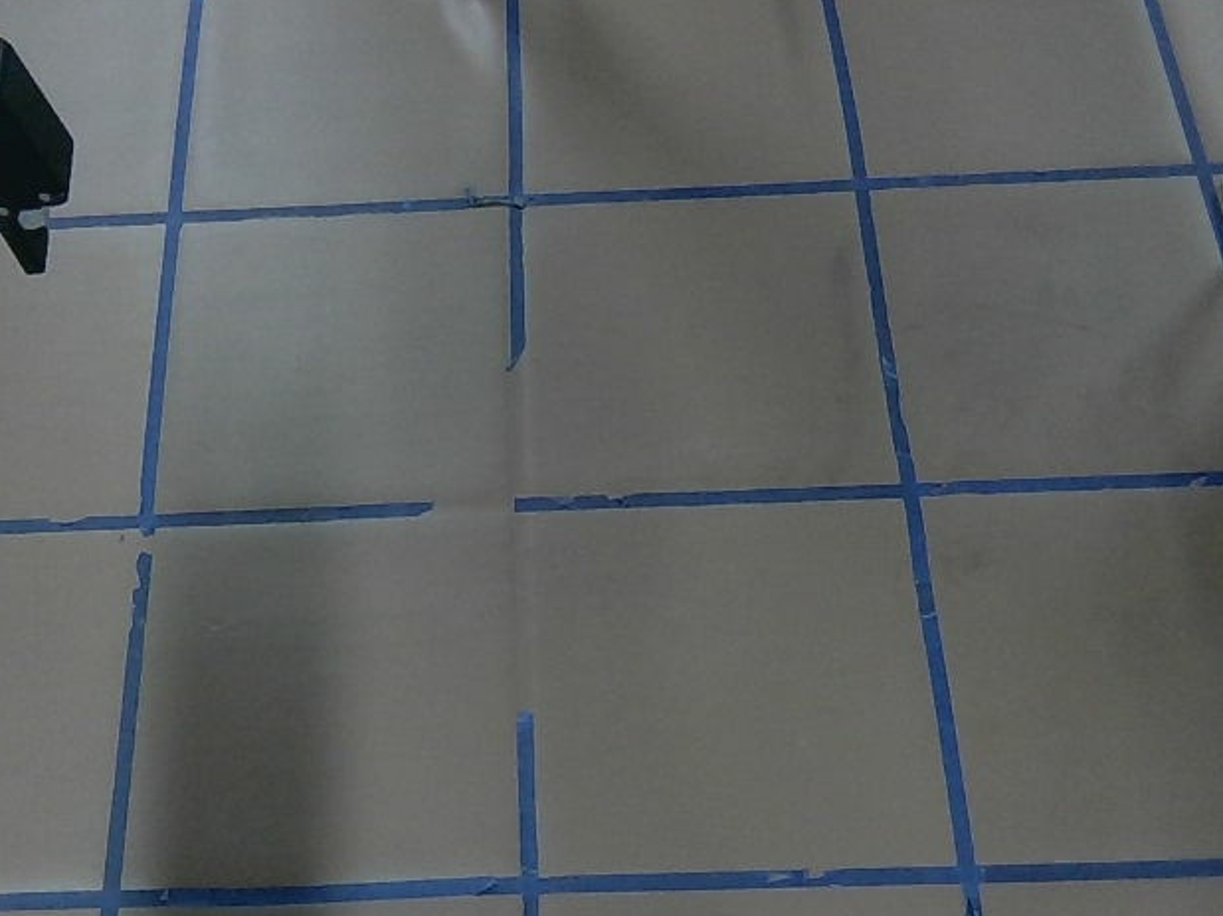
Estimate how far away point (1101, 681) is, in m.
0.815
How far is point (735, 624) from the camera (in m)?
0.840
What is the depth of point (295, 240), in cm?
98.1
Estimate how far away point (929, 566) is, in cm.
85.2
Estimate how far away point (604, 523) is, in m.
0.874
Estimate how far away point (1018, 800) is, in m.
0.793
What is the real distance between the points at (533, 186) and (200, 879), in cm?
52.4
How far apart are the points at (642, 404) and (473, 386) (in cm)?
11.2
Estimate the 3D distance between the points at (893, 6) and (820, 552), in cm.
45.1
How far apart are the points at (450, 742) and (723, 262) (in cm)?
38.3
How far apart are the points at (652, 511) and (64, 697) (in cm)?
38.3
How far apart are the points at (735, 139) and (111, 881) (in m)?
0.653
